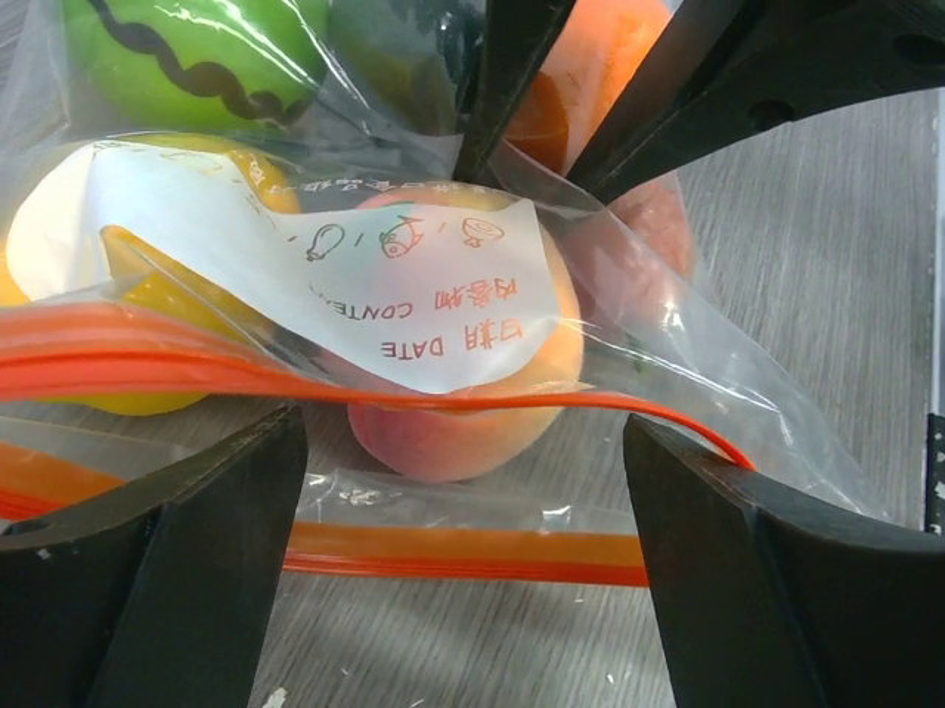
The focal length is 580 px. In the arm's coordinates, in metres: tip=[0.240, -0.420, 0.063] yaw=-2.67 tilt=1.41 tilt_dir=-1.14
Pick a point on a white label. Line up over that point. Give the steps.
White label: pixel (434, 298)
Going straight down, the gripper lands at: (463, 422)
Error right in the picture: about -0.015 m
Error up in the picture: about 0.011 m
Picture right, in the arm's axes = (cos(yaw), sin(yaw)) = (cos(-2.67), sin(-2.67)) = (-0.891, -0.454)
Picture up, in the arm's axes = (-sin(yaw), cos(yaw)) = (0.454, -0.891)
Move = error right * picture right + error up * picture up = -0.015 * (-0.891, -0.454) + 0.011 * (0.454, -0.891) = (0.018, -0.003) m
Goal = tip + move = (0.240, -0.420) + (0.018, -0.003) = (0.258, -0.423) m
Distance to move = sqrt(0.018^2 + (-0.003)^2) = 0.018 m
Lined up already (within 0.02 m)? 0.018 < 0.02, so yes
